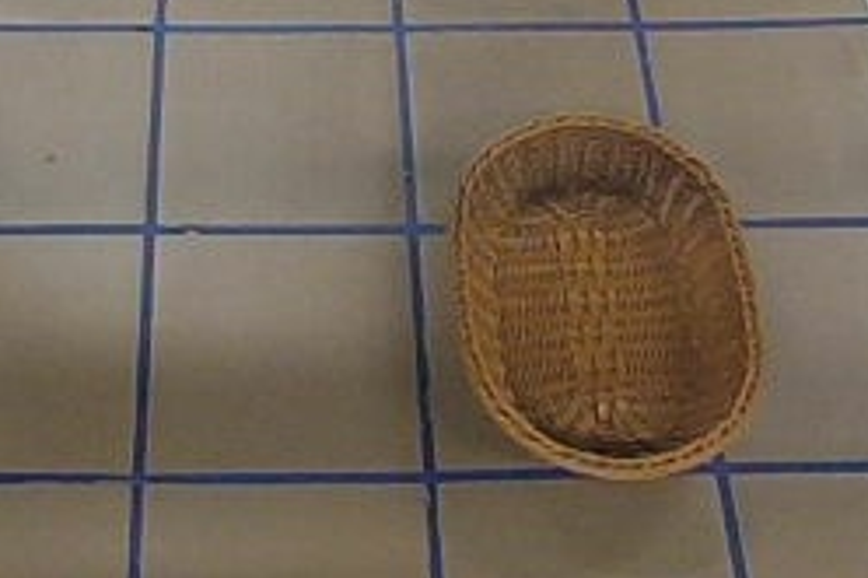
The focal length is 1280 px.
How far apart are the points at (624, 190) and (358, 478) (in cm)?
36.8
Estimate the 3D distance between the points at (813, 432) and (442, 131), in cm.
42.5
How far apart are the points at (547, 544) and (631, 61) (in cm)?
51.1
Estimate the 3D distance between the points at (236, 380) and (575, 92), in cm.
45.0
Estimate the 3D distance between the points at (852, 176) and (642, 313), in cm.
27.0
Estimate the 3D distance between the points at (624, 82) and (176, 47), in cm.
44.4
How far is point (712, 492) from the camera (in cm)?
105.5
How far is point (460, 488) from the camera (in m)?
1.06
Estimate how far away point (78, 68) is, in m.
1.27
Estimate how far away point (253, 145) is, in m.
1.23
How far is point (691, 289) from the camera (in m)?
1.11
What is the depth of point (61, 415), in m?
1.09
